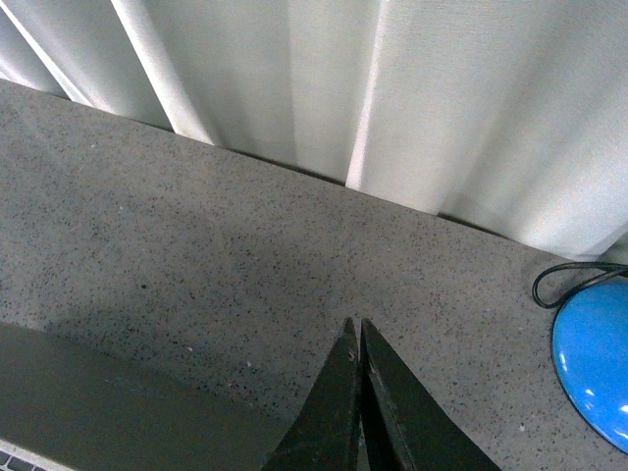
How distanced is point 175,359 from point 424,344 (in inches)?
7.81

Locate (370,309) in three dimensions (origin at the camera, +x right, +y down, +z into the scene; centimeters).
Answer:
(4.7, 5.8, 32.7)

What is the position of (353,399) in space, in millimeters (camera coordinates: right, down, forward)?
(7, 29, 70)

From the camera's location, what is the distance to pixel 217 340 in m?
0.314

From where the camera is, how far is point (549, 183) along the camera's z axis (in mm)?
305

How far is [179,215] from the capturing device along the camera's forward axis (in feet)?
1.214

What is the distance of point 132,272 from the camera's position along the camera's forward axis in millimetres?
341

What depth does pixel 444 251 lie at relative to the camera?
354 mm

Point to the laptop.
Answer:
(97, 402)

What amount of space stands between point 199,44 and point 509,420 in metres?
0.381

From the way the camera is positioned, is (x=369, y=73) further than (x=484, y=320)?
No

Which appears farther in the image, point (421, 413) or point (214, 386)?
point (214, 386)

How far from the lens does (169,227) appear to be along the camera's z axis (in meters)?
0.363

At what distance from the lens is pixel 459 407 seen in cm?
29.2

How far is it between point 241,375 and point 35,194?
27.5cm

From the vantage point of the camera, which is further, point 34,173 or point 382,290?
point 34,173

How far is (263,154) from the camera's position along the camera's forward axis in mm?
429

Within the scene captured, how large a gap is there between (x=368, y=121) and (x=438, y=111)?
2.08 inches
